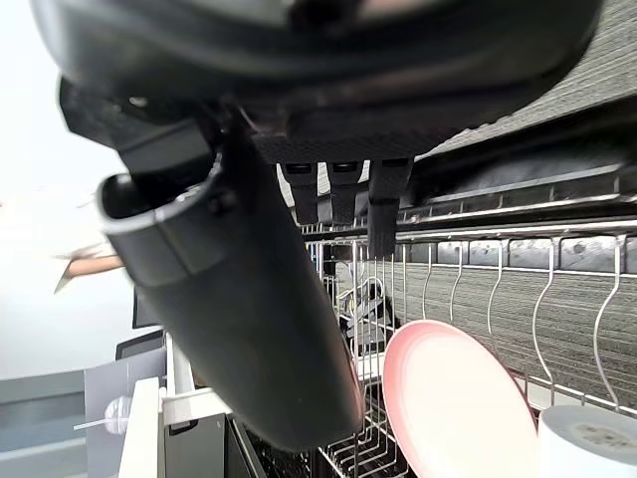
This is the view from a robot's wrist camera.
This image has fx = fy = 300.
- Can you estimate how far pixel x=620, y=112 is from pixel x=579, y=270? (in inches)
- 8.1 inches
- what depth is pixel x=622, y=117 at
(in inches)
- 4.3 inches
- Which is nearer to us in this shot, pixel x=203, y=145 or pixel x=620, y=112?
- Pixel x=203, y=145
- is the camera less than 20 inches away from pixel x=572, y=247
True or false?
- True
